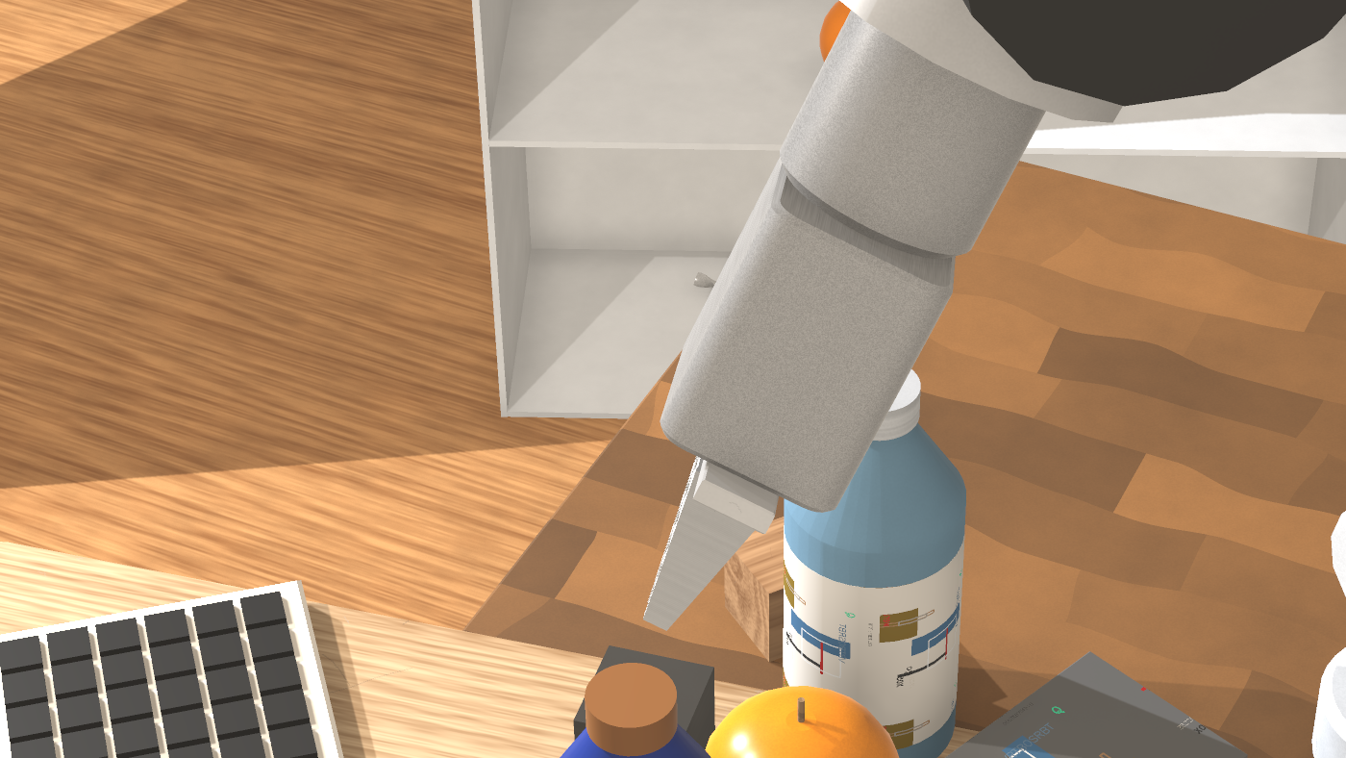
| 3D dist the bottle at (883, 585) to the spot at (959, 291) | 1 foot |
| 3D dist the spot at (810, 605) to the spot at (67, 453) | 5 feet |
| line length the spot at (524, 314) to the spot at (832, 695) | 5 feet |
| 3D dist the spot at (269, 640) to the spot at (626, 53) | 5 feet |
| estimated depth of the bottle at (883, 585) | 4 feet |
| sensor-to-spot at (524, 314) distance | 9 feet |
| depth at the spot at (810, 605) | 4 feet |
